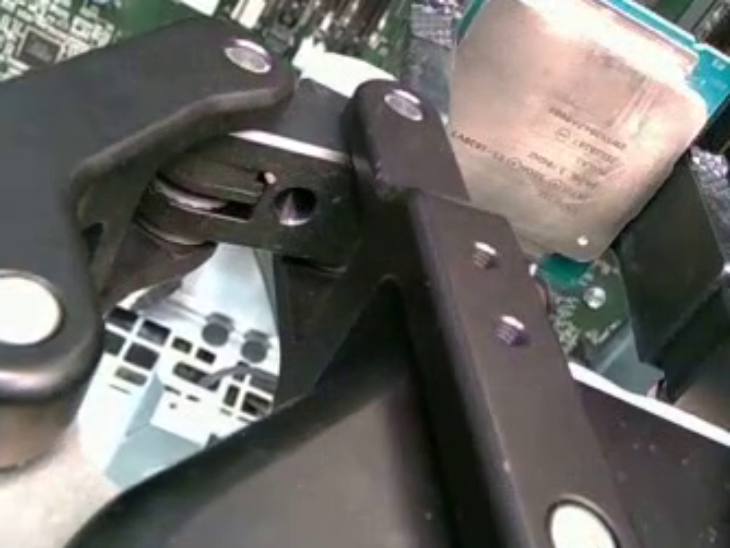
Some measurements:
the spot at column 709, row 343 camera range - 5 in.
the spot at column 667, row 509 camera distance - 3 in.
deeper object, the spot at column 280, row 167 vs the spot at column 523, row 496 - The spot at column 280, row 167.
viewer distance to the spot at column 280, row 206 - 4 in.
